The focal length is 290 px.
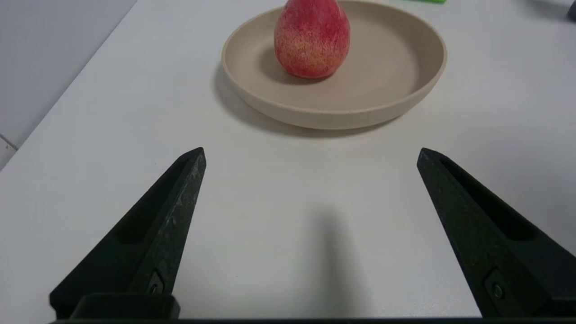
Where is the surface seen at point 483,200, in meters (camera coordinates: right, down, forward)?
(0.061, 0.012, 0.088)

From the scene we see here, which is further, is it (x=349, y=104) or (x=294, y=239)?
(x=349, y=104)

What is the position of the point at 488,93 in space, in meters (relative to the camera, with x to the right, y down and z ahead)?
(0.189, -0.062, 0.268)

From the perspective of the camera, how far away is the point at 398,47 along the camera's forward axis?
12.32 inches

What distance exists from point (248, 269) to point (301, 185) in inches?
2.80

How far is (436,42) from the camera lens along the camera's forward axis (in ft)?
0.900

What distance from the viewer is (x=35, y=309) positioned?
172 mm

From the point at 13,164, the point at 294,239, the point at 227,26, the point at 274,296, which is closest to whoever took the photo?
the point at 274,296

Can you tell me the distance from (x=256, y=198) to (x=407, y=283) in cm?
11.1

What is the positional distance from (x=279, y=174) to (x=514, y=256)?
16.8 centimetres

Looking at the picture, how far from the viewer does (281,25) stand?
0.841 feet

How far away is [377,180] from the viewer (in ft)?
0.707

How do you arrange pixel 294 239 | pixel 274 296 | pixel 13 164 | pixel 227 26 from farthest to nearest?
1. pixel 227 26
2. pixel 13 164
3. pixel 294 239
4. pixel 274 296

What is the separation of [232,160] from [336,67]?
0.131 meters

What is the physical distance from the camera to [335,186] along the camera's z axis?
21.5cm

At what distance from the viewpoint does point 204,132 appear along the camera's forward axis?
262 millimetres

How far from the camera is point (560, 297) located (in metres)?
0.061

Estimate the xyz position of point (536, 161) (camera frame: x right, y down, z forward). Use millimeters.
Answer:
(188, 1, 215)

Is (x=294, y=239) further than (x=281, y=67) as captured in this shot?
No

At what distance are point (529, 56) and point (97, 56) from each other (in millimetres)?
501

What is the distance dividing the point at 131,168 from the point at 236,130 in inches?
3.63

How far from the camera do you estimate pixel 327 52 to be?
0.830 feet

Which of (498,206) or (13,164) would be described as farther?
(13,164)
